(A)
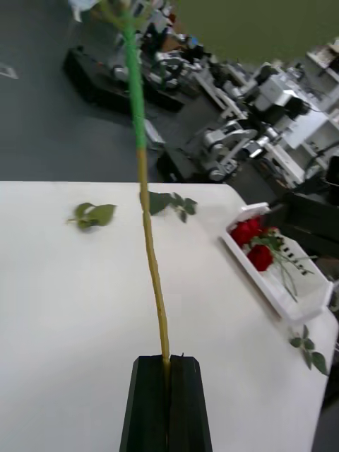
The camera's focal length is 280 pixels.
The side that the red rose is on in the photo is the right.
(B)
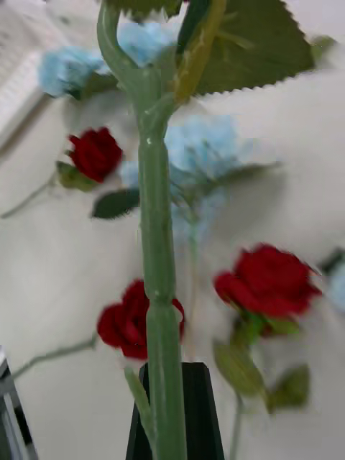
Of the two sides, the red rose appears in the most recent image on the left.
